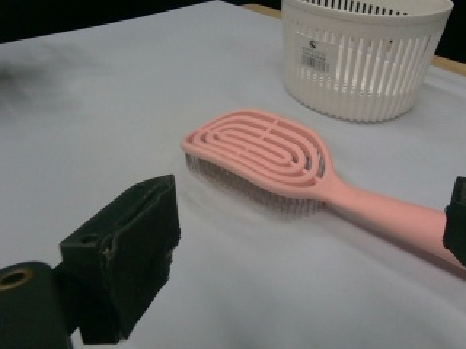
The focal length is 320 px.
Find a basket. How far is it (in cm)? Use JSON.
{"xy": [360, 44], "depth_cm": 25.8}
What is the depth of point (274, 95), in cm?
35.4
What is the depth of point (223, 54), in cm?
44.2
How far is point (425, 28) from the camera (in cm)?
25.3
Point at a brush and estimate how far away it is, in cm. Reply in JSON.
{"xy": [257, 151], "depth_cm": 22.3}
